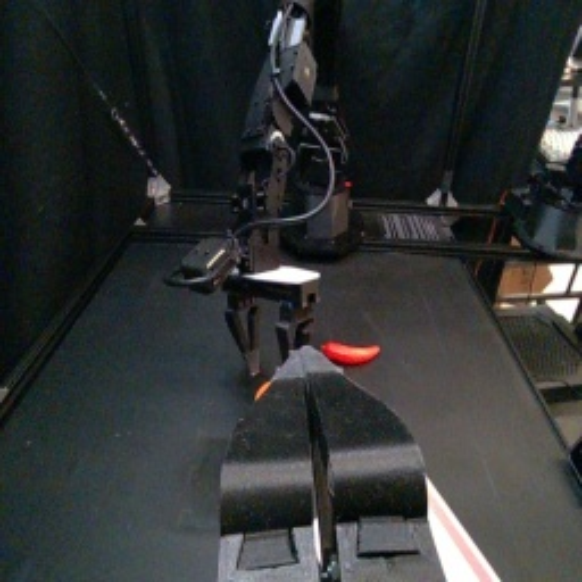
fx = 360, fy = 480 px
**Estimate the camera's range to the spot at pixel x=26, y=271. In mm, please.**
599mm

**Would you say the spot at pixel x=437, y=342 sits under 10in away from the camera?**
no

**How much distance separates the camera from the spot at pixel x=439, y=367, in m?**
0.567m

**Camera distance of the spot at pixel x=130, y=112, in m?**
0.899m

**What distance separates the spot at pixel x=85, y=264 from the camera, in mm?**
744mm

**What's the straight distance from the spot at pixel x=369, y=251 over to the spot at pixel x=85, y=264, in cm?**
62.1cm

